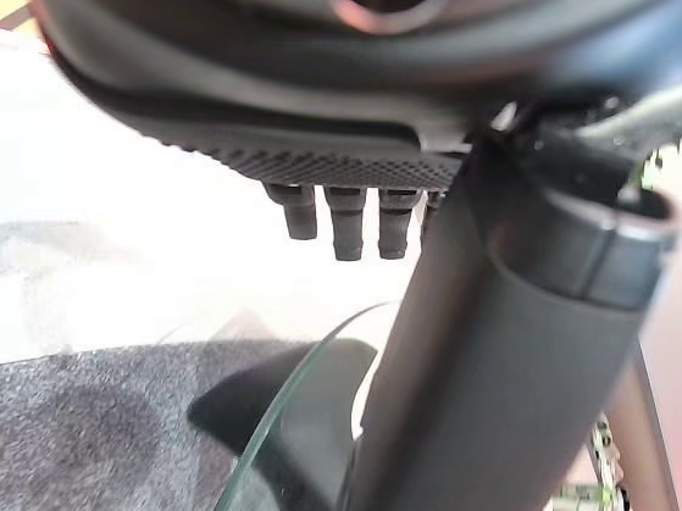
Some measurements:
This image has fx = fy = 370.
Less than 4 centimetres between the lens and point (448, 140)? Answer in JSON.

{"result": false}

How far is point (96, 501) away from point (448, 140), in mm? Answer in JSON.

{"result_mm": 617}

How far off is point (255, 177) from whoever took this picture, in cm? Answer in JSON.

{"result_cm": 8.4}

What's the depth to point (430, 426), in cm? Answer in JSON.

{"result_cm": 6.3}

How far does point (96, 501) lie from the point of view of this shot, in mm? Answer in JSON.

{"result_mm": 471}

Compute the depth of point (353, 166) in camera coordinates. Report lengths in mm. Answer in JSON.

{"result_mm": 75}

